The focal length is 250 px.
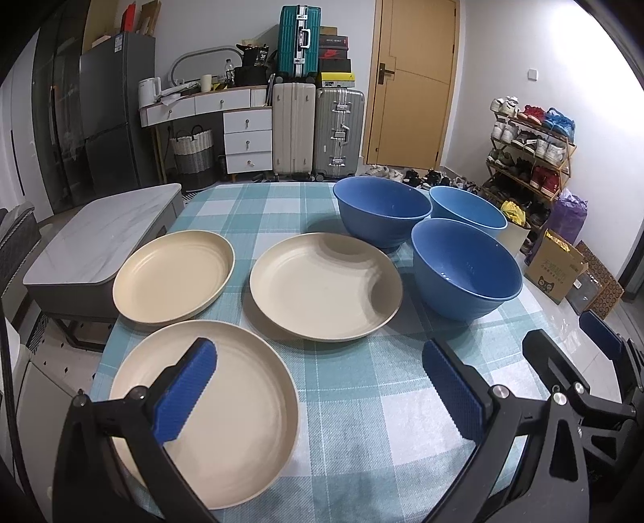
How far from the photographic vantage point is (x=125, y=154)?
128.1 cm

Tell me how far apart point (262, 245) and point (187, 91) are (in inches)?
65.49

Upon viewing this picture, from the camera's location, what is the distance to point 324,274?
351 mm

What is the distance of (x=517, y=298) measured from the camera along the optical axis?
32.8cm

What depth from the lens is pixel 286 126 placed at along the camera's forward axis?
1.506 metres

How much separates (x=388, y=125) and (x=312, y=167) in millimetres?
970

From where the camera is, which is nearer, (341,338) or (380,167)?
(341,338)

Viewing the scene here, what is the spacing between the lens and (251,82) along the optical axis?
1287mm

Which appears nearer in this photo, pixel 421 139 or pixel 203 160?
pixel 203 160

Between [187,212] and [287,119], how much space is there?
4.367 feet

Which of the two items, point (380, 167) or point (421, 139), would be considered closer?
point (380, 167)

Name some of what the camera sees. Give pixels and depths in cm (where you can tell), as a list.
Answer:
- grey marble-topped low table (100, 237)
- cardboard box (557, 267)
- checked tablecloth (362, 386): 22.8 cm
- dresser (229, 124): 142.3 cm

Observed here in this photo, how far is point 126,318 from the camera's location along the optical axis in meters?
0.257

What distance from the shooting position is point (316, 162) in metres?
1.722

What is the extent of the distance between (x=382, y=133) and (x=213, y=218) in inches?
85.27

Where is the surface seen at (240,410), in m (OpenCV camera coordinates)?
(-0.074, 0.133, 0.193)

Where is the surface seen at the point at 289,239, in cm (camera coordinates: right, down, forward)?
(-4.6, -4.2, 36.9)

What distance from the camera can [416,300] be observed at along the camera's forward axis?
324 mm
